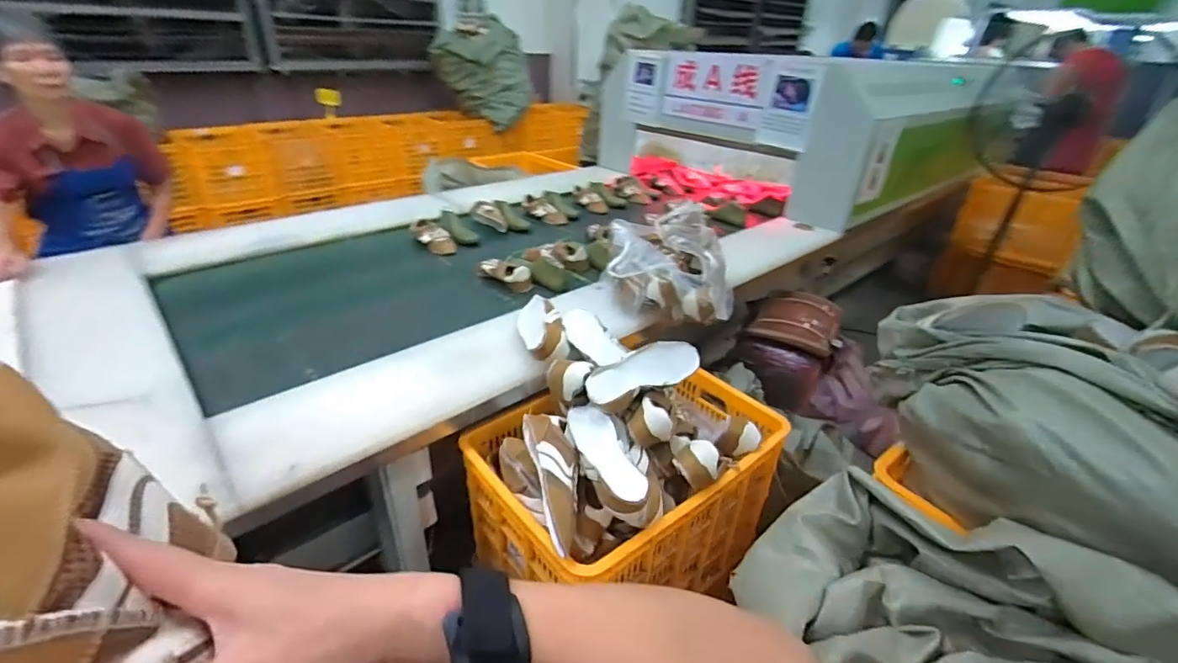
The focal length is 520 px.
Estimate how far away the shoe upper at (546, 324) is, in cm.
114.7
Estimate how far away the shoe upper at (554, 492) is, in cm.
85.2
